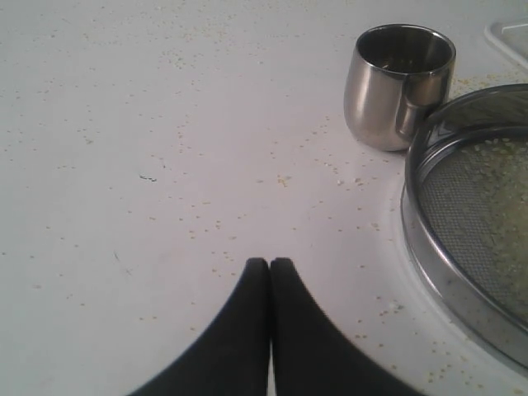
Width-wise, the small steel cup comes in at 0.07 metres.
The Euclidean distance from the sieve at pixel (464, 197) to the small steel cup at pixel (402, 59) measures 0.12 metres.
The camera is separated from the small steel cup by 0.32 metres.
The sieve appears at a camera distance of 0.29 metres.
